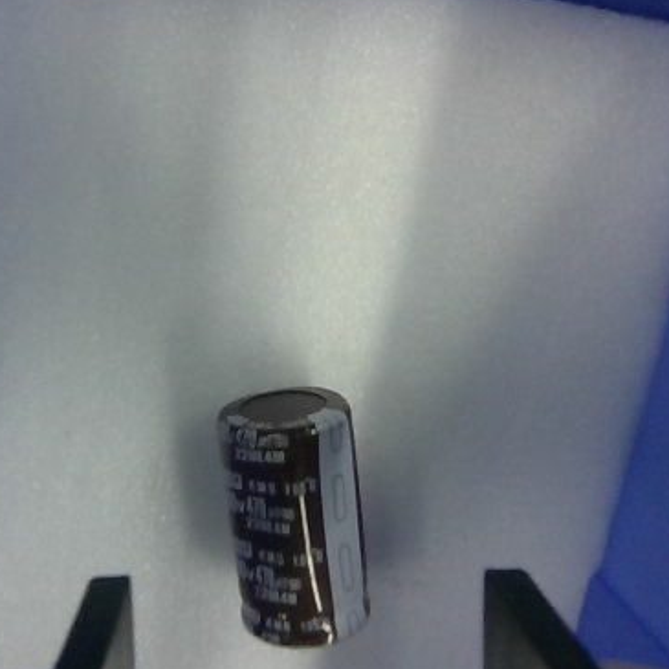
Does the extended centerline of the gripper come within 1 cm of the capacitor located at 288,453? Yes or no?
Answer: No.
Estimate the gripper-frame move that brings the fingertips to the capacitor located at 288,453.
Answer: Left by 0.2 cm, up by 2.2 cm, forward by 3.0 cm.
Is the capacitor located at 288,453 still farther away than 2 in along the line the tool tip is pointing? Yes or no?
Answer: No.
